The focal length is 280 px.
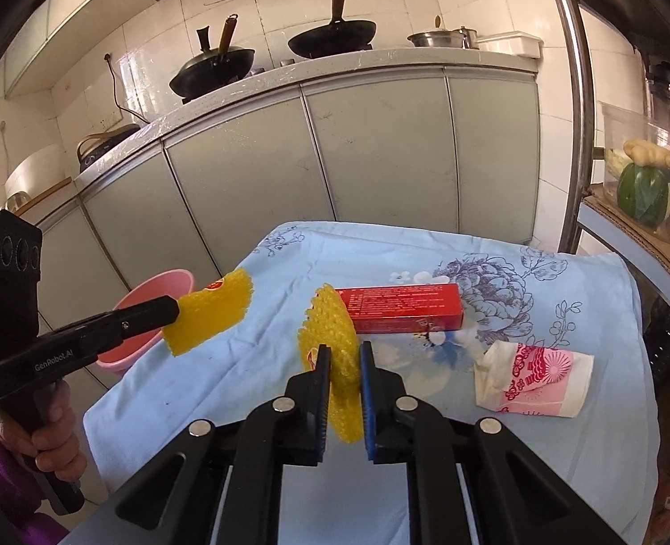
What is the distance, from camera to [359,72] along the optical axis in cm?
54.8

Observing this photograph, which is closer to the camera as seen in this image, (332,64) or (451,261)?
(451,261)

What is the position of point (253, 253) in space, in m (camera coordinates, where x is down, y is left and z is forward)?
(-0.027, 0.115, 0.379)

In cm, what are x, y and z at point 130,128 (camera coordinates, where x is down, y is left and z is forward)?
(-54.2, 76.7, 70.9)

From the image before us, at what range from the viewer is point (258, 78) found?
1.700 ft

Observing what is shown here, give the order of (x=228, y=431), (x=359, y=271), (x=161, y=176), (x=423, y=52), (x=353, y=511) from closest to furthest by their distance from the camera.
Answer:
1. (x=228, y=431)
2. (x=353, y=511)
3. (x=359, y=271)
4. (x=423, y=52)
5. (x=161, y=176)

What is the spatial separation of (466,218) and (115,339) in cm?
93.0

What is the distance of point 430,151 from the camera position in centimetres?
69.1

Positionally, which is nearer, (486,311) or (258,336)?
(486,311)

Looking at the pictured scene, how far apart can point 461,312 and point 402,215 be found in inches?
24.71

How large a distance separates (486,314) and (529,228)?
0.939 m

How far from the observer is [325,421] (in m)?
0.077

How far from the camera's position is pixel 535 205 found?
0.828 m

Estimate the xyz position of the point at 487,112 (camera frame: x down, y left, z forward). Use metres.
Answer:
(-0.483, -0.451, 0.627)

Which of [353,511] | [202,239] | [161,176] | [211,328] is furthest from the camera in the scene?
[202,239]

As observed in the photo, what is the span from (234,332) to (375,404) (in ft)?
0.792

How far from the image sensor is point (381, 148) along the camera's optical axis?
0.673 metres

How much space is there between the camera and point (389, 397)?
0.272 feet

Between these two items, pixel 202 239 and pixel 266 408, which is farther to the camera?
pixel 202 239

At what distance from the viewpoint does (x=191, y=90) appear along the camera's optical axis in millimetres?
678

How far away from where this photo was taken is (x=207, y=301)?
17.7cm

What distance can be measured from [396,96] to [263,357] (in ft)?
2.227

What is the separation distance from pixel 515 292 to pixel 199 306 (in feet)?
0.920
